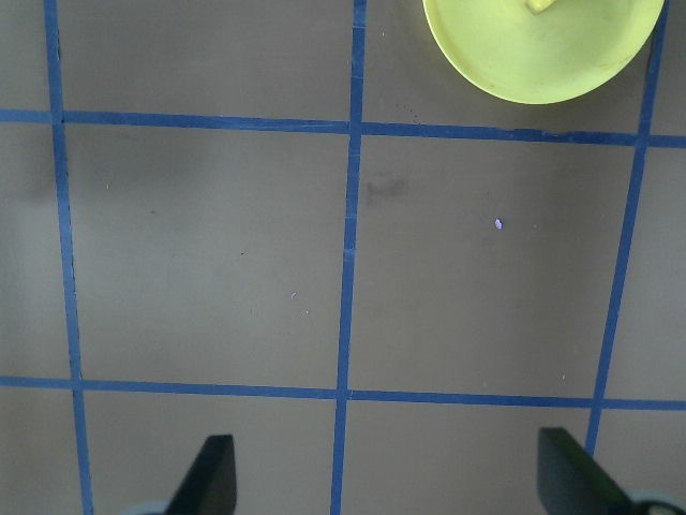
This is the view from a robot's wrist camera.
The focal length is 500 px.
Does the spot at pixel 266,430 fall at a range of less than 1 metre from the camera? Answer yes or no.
yes

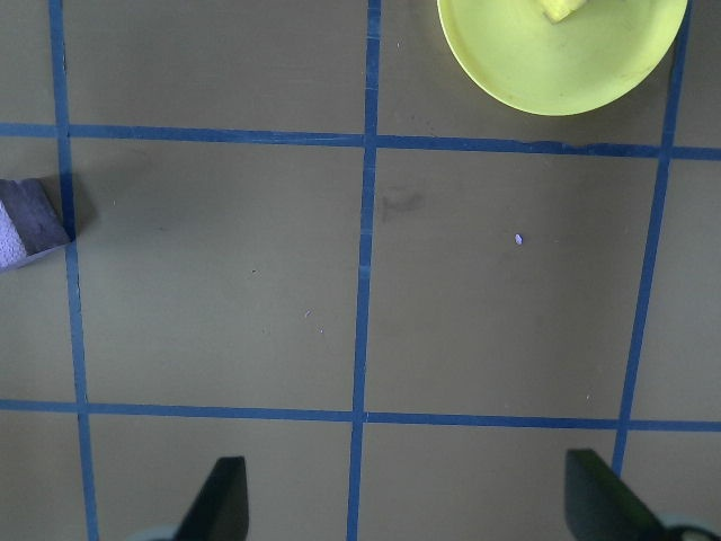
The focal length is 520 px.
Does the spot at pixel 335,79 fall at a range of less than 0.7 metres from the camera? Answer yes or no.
yes

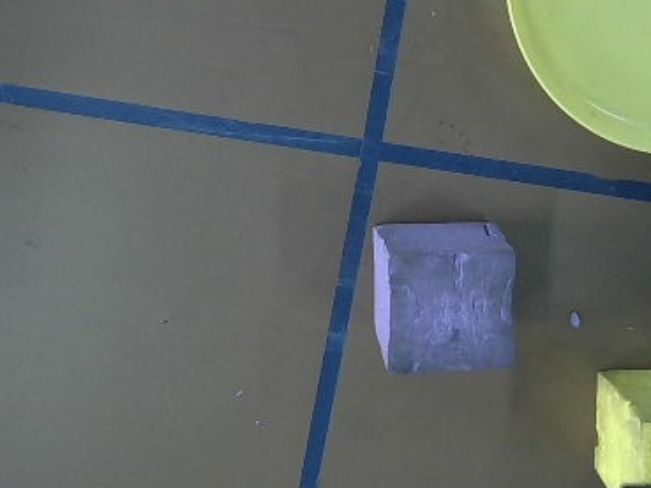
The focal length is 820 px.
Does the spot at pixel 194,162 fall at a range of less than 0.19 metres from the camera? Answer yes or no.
no

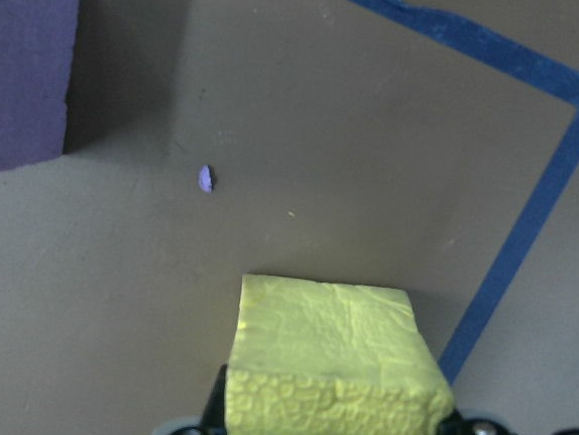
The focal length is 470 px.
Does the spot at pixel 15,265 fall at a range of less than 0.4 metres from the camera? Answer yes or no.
yes

